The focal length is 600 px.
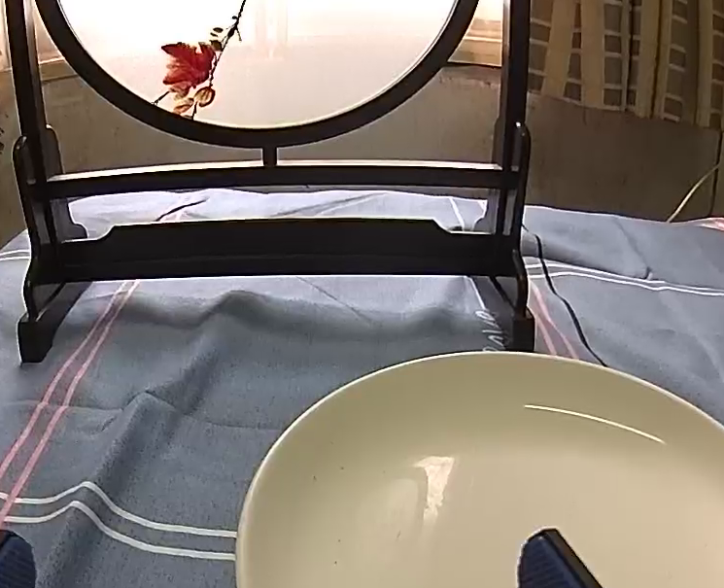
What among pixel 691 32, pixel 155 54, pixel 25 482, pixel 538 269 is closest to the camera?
pixel 25 482

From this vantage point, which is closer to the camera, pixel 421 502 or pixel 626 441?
pixel 421 502

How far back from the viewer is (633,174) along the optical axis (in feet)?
3.597

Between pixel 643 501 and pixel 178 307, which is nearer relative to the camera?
pixel 643 501

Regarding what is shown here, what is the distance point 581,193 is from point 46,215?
1002mm

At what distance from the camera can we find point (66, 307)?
41.2 centimetres

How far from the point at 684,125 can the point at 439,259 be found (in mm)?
901

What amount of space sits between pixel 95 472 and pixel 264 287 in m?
0.235

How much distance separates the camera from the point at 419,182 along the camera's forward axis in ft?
1.344

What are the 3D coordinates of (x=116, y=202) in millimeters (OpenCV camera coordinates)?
(-267, -107, 616)

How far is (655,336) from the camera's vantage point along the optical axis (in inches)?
16.70

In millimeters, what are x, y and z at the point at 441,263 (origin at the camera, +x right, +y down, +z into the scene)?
(59, -23, 437)

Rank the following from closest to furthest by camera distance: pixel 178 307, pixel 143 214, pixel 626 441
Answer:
pixel 626 441 < pixel 178 307 < pixel 143 214

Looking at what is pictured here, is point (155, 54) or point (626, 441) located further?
point (155, 54)

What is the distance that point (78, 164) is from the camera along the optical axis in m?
1.083

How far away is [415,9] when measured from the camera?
373 mm

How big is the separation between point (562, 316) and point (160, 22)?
355 millimetres

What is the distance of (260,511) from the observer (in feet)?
0.706

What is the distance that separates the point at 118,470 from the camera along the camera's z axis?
254mm

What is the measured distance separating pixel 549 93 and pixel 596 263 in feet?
1.661

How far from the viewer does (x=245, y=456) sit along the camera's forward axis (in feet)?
0.955

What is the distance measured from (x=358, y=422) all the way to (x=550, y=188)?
0.966 meters

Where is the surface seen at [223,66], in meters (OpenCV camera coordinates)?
(-0.087, -0.152, 0.368)
